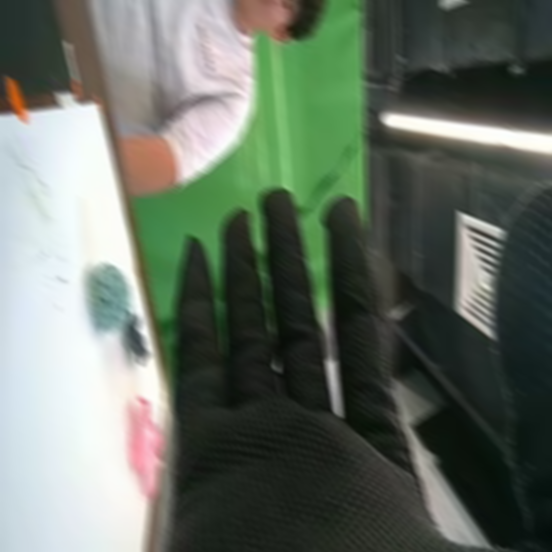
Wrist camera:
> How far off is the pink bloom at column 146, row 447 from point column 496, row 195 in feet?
7.8 ft
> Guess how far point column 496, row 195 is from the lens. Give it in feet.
6.4 ft
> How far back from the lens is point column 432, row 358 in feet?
9.9 ft
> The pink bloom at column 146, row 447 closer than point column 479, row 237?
yep
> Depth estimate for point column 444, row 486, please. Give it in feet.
8.8 ft
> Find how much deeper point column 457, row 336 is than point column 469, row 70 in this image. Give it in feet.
2.2 ft
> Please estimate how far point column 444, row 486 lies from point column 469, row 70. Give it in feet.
7.0 ft
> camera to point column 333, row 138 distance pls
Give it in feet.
5.1 ft
